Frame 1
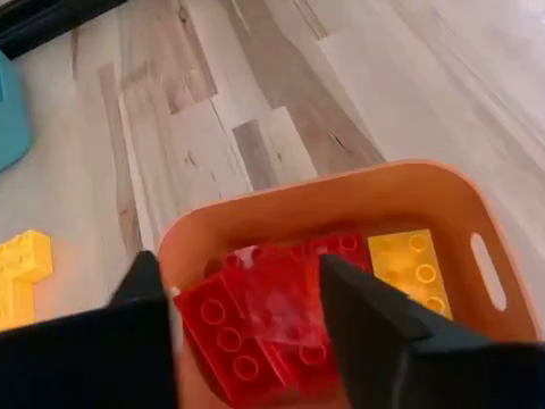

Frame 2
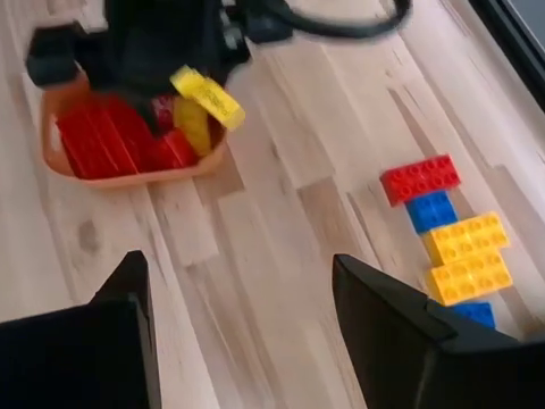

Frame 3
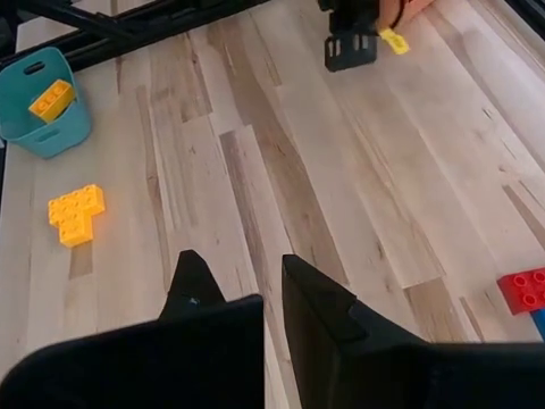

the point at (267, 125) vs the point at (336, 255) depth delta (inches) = 3.5
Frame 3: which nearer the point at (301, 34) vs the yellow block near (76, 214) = yellow block near (76, 214)
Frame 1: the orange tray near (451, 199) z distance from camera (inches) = 7.2
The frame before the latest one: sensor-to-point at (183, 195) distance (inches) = 13.7
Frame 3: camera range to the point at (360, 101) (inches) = 18.1
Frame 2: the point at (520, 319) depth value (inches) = 13.2
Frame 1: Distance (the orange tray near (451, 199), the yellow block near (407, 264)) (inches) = 1.5
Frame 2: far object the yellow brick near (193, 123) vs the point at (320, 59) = point at (320, 59)
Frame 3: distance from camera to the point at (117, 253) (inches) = 16.5
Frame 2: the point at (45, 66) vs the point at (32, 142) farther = point at (32, 142)
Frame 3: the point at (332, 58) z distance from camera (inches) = 16.1
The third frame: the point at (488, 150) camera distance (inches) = 15.9
